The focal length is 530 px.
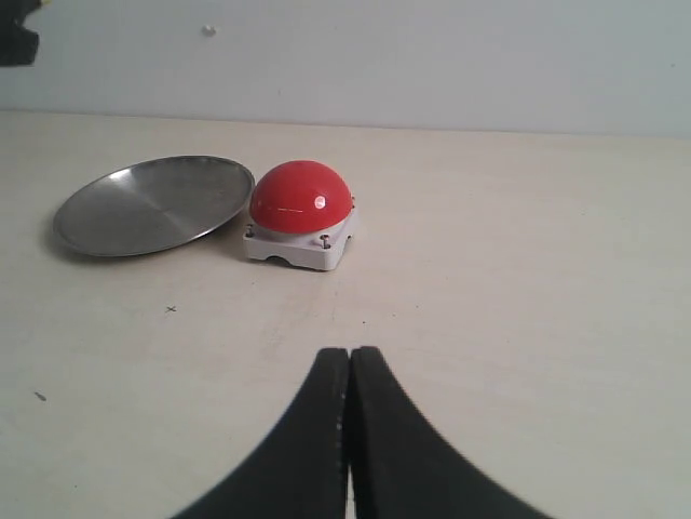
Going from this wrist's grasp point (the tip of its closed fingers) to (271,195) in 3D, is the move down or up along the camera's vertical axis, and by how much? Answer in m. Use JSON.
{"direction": "up", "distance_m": 0.071}

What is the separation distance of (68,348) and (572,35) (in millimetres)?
569

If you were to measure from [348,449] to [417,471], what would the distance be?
33 millimetres

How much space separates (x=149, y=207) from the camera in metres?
0.573

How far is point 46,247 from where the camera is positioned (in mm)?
521

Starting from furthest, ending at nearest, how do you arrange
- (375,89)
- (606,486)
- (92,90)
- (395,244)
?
(92,90), (375,89), (395,244), (606,486)

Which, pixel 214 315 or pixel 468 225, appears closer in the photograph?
pixel 214 315

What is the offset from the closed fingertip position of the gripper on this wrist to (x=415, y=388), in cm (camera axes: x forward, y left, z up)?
(21.5, -4.3, -6.0)

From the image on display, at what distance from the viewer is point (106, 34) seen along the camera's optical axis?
0.776 m

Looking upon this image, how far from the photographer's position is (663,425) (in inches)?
11.83

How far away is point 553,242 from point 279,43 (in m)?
0.439

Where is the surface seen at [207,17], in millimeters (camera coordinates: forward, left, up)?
(708, 180, 292)

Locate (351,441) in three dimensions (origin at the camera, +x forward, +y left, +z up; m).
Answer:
(0.102, -0.001, -0.039)

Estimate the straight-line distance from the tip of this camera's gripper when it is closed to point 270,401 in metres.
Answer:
0.232

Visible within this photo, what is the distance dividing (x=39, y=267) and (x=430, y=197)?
1.235 ft

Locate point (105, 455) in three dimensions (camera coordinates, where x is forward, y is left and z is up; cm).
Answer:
(31.4, 14.0, -12.6)

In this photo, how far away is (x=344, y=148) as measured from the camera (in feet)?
2.176

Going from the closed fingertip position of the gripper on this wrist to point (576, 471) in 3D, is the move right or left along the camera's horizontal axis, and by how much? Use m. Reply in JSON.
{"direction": "right", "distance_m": 0.120}

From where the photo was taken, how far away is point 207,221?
0.532m

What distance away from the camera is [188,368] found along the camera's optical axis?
36.7 centimetres

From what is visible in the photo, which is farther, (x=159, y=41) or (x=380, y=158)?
(x=159, y=41)

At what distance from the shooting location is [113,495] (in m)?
0.293

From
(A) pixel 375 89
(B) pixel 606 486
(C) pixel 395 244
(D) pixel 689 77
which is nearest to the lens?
(B) pixel 606 486

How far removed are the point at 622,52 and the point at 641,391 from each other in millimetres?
400

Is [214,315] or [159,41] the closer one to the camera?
[214,315]

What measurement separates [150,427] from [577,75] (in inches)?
21.74

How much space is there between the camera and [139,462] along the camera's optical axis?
30.9 cm
